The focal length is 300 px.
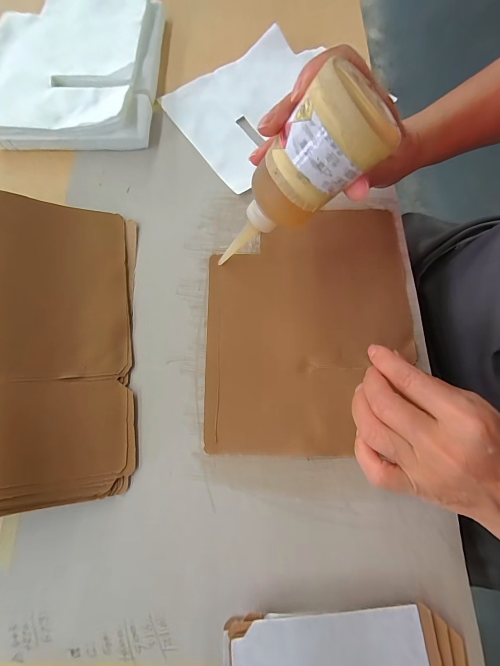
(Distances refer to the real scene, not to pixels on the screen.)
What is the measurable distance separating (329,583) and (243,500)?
8.6cm

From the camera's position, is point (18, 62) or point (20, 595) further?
point (18, 62)

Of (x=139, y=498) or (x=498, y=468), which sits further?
(x=139, y=498)

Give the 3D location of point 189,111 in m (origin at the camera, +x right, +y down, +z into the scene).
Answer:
(-0.074, -0.269, 0.346)

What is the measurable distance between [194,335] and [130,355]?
6.2 cm

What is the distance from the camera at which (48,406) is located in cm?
24.1

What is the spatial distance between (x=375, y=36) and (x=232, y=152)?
169.9cm

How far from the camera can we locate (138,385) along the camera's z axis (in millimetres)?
274

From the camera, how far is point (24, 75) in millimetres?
319

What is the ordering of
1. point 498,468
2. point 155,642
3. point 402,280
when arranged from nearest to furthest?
1. point 498,468
2. point 155,642
3. point 402,280

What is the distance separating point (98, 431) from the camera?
0.25 metres

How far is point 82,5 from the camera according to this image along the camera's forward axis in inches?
13.82

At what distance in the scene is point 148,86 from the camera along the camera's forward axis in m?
0.34

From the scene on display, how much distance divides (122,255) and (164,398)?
0.502ft

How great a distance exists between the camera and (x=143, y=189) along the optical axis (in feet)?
1.06

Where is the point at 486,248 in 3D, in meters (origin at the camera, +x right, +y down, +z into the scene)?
(0.243, -0.087, 0.308)

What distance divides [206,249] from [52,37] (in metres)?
0.33

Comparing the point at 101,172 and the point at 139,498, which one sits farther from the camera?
the point at 101,172

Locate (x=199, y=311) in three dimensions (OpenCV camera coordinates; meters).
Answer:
(-0.050, -0.022, 0.293)

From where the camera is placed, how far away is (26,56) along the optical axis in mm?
323

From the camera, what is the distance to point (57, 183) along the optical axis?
327 mm

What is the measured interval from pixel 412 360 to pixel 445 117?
21.9cm

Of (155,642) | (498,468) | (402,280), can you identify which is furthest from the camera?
(402,280)
